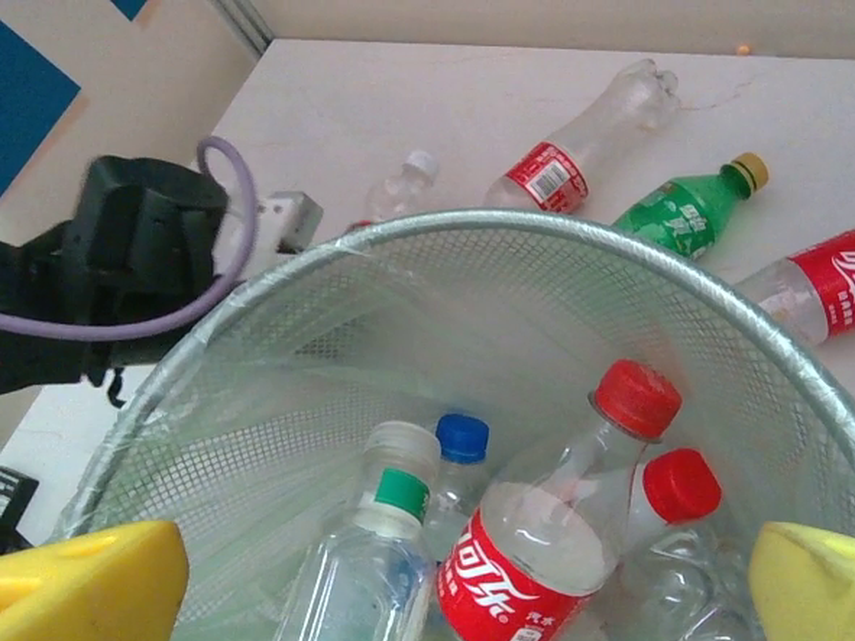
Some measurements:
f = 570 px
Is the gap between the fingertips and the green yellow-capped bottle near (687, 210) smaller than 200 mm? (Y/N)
N
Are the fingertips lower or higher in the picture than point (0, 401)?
The fingertips are lower in the picture.
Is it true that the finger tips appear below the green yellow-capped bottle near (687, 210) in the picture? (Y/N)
Y.
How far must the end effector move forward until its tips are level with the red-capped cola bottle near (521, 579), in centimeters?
Approx. 8.6 cm.
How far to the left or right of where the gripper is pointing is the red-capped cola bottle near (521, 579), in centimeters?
Close to 2.1 cm right.
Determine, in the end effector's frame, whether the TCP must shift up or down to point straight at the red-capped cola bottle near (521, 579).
It's down in the gripper's frame.
